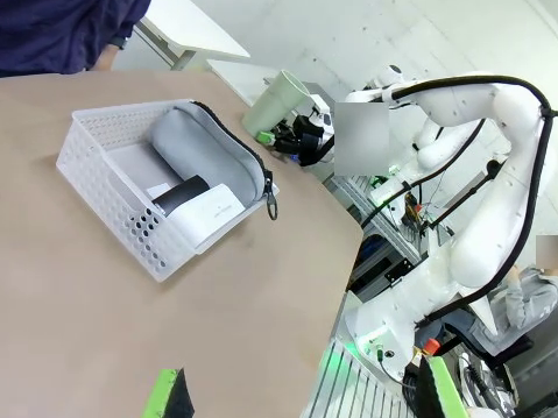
Q1. If you measured the cup at (287, 92) with a tape, what would you get along its longest side?
A1. about 16.7 centimeters

